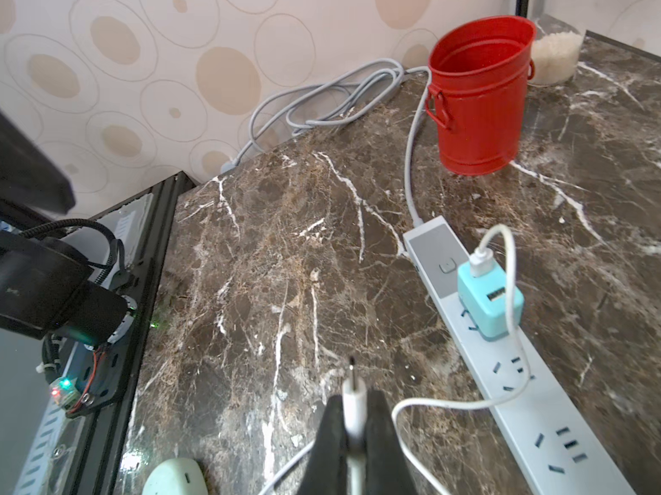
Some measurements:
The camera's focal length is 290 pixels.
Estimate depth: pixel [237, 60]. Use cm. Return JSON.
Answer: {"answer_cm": 49.9}
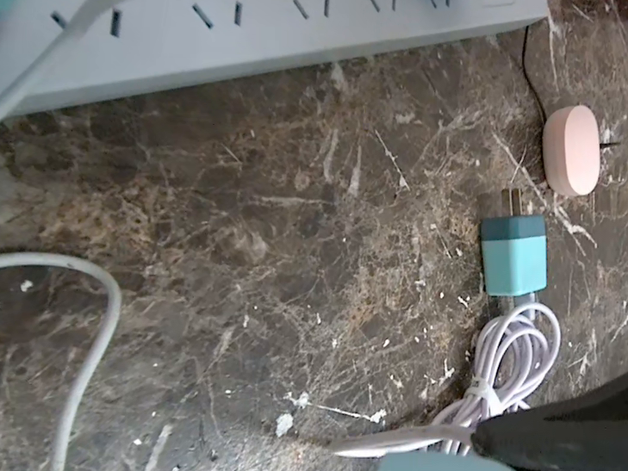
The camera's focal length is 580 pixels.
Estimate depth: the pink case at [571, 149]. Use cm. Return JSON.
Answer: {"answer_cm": 38.5}
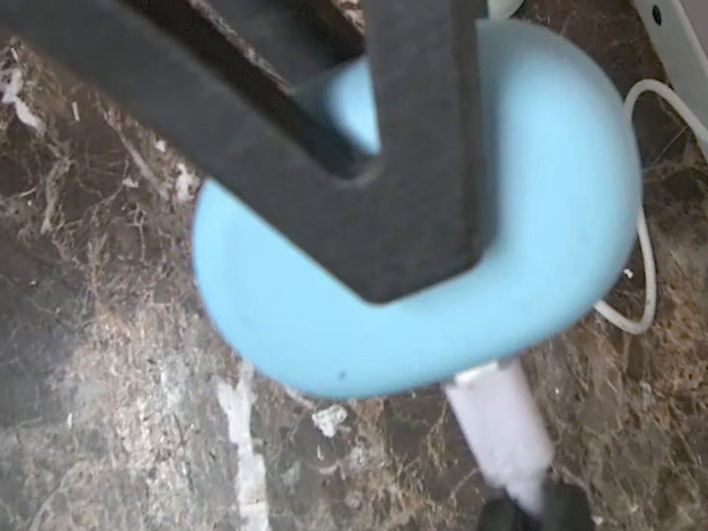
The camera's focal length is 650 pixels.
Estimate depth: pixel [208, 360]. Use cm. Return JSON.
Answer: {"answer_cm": 24.2}
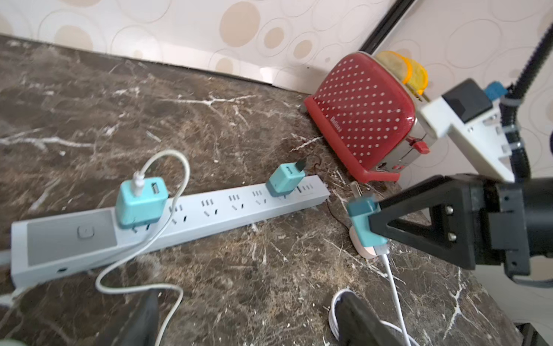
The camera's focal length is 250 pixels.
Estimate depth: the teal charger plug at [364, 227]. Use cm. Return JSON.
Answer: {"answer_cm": 27.0}
